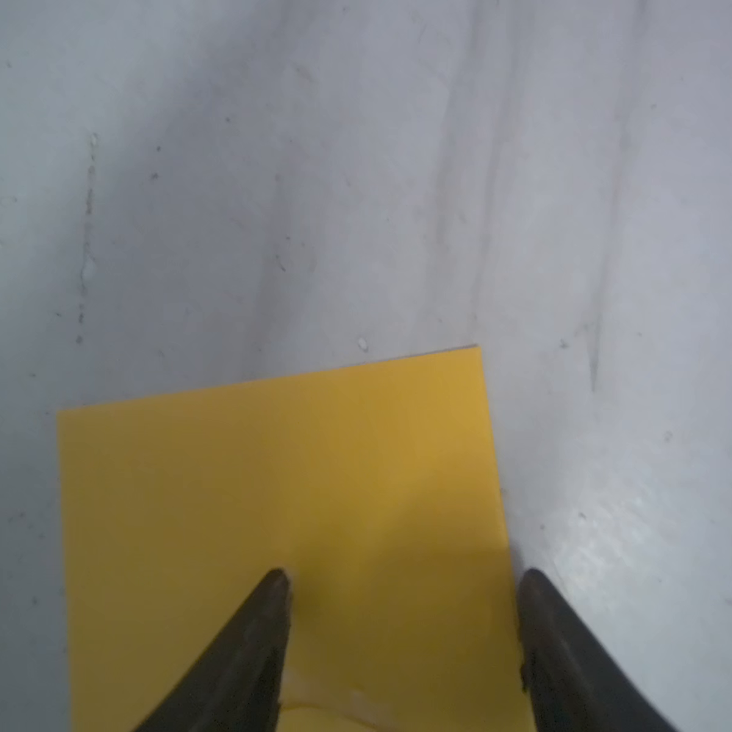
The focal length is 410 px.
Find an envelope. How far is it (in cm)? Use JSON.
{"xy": [275, 474], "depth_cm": 10.3}
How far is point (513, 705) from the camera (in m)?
0.096
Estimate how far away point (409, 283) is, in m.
0.106
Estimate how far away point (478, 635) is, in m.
0.097
